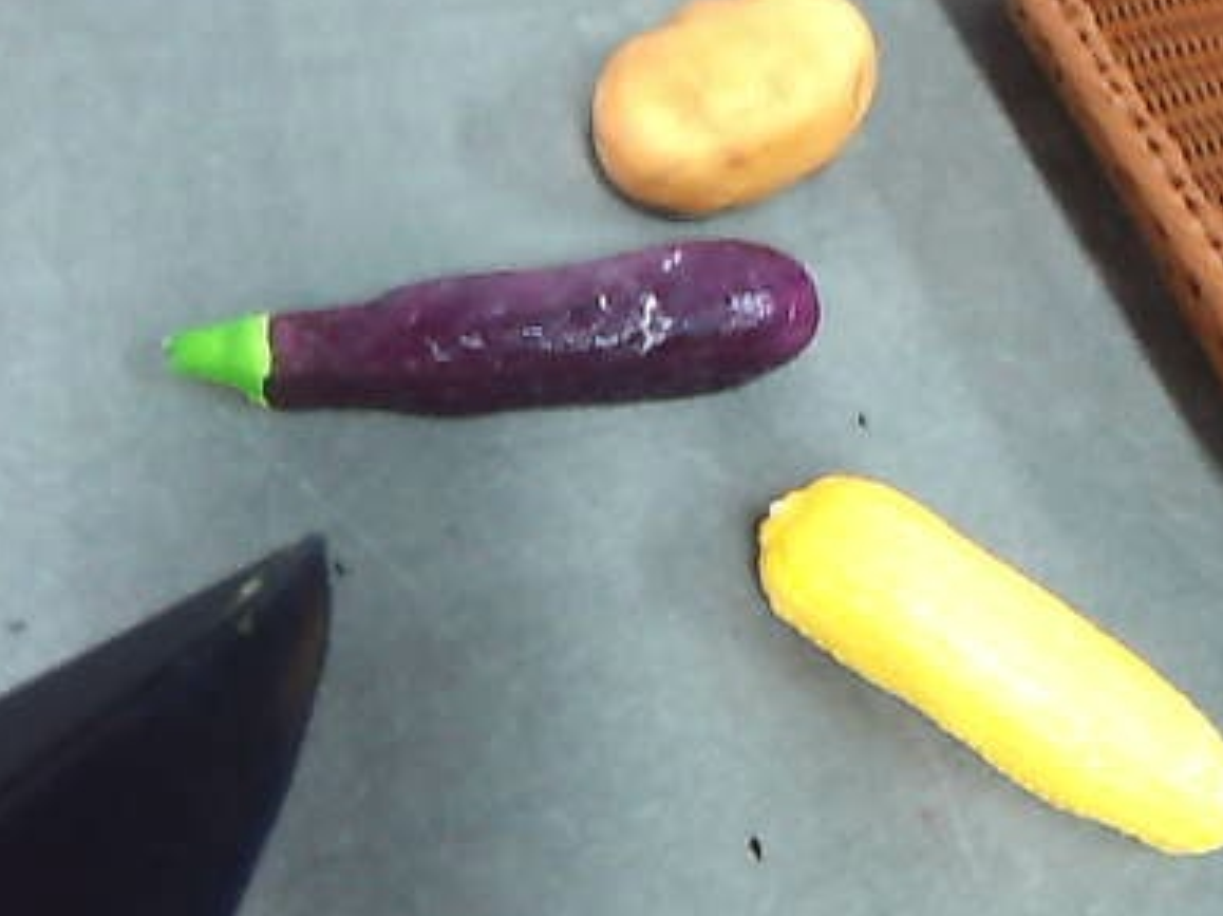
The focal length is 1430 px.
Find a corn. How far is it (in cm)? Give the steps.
Pixel: (1002, 664)
Endpoints: (959, 739), (1056, 598)
Size in pixels = √((1056 - 959)² + (739 - 598)²) = 171 px
True size ≈ 4.1 cm
Distance = focal length × true size / size in pixels = 1430 × 4.1 / 171 = 34.3 cm
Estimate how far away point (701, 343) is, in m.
0.387
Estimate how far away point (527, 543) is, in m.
0.378
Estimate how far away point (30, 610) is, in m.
0.345
